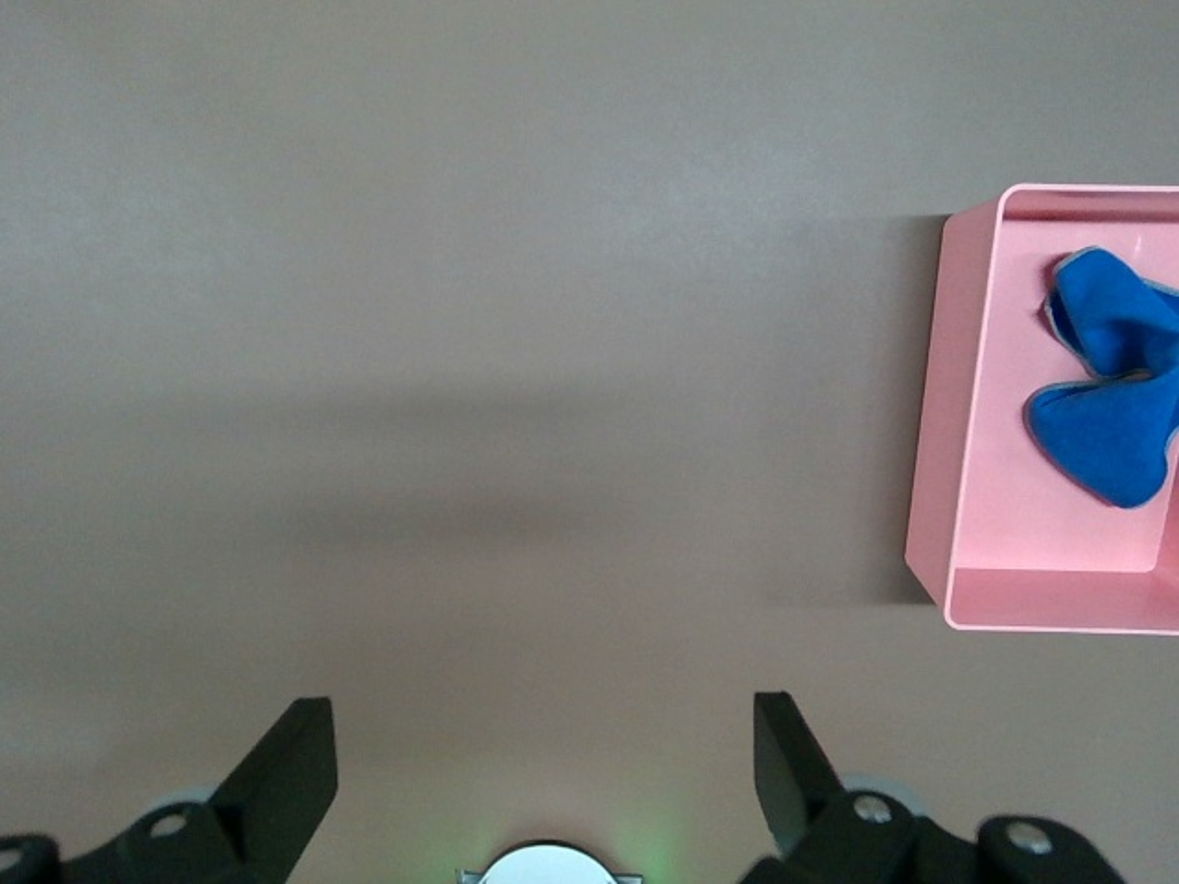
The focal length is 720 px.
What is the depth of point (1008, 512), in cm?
61.9
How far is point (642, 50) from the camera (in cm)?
54.9
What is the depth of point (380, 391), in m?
0.613
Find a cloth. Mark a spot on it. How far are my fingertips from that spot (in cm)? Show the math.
Where the fingertips would meet: pixel (546, 704), depth ≈ 16.4 cm
Cloth: pixel (1104, 376), depth ≈ 57.4 cm
Ahead = object depth - fingertip depth = 57.4 - 16.4 = 41.0 cm
Right of the fingertips ≈ 42.6 cm
Down from the fingertips ≈ -11.5 cm
Distance = √(ahead² + right² + down²) = √(41.0² + 42.6² + (-11.5)²) = 60.2 cm
